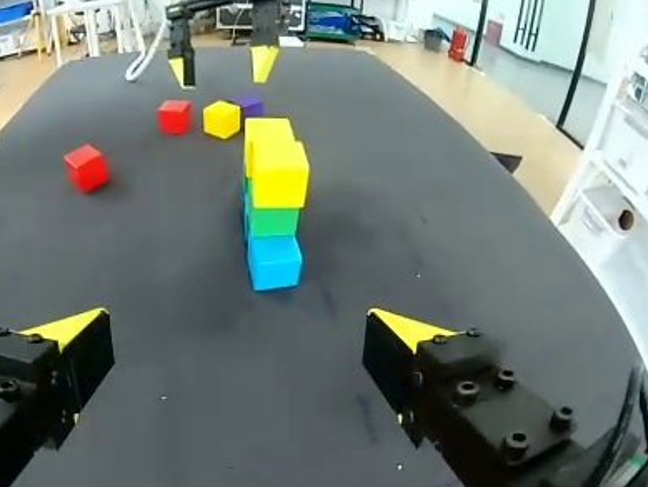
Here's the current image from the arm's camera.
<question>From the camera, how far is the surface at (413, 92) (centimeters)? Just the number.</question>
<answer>56</answer>
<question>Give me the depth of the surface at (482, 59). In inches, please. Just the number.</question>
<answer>153</answer>
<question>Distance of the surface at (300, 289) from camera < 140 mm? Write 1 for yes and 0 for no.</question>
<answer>0</answer>
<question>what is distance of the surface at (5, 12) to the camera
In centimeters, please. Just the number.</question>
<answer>211</answer>
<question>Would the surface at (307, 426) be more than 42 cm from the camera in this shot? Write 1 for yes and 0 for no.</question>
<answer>0</answer>
